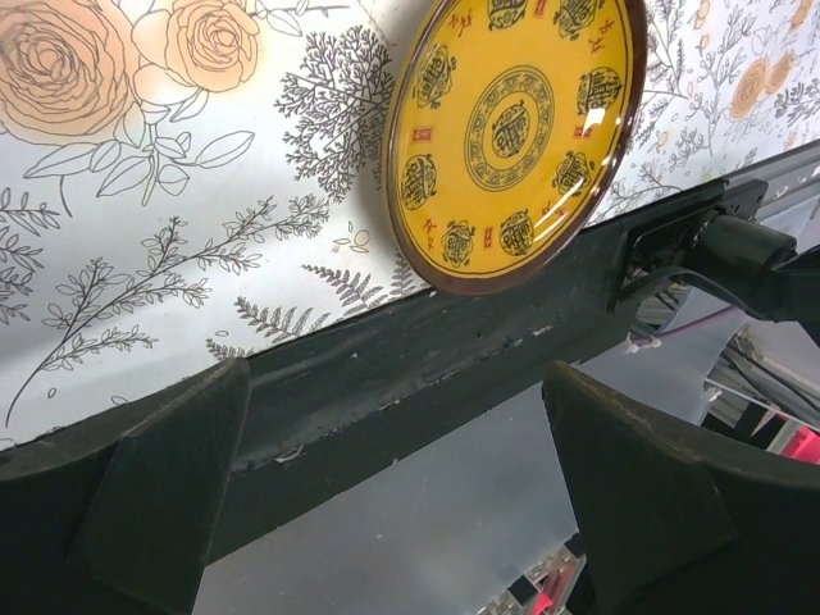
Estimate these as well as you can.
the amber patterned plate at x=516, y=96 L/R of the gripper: right
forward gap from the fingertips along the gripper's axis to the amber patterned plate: 12.9 cm
